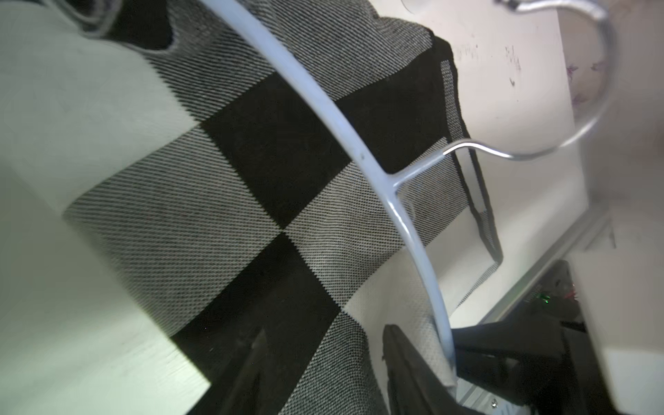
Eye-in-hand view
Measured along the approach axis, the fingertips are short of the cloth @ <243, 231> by 6.1 cm.
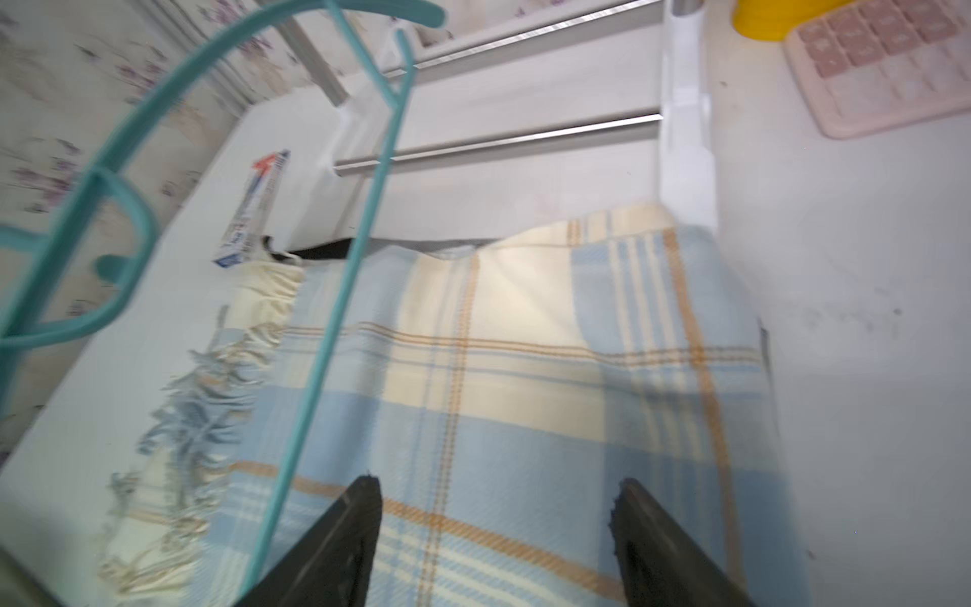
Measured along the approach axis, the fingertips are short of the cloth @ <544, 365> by 10.3 cm.
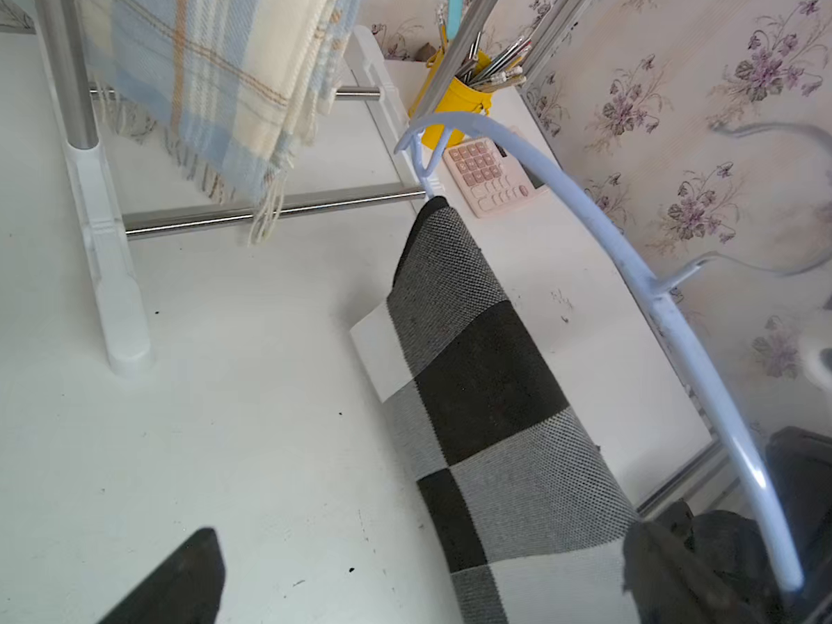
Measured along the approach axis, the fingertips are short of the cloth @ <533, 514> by 14.8 cm.
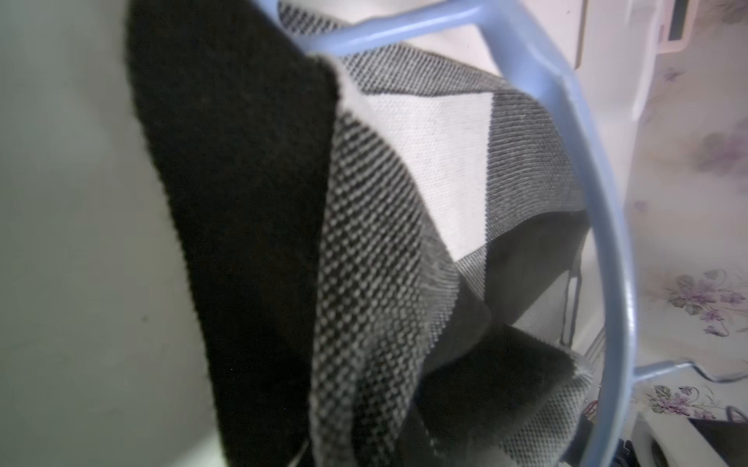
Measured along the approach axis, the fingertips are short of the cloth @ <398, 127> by 3.6 cm.
